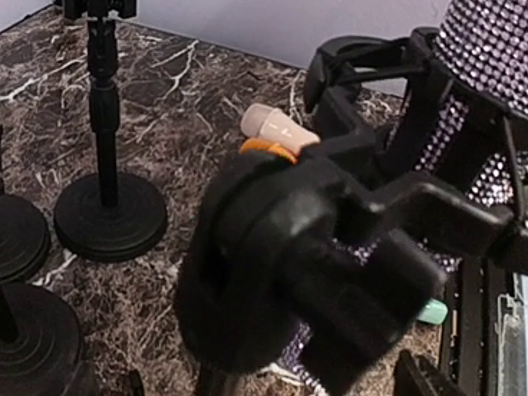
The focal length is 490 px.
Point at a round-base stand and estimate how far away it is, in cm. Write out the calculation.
Pixel: (121, 233)
Endpoints: (55, 223), (165, 213)
Size in pixels = sqrt((165 - 55)^2 + (223 - 213)^2) = 110 px
Real size: about 10.3 cm
Distance = focal length * real size / size in pixels = 490 * 10.3 / 110 = 45.9 cm
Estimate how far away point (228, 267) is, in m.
0.07
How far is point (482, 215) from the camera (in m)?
0.08
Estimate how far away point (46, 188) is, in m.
0.47
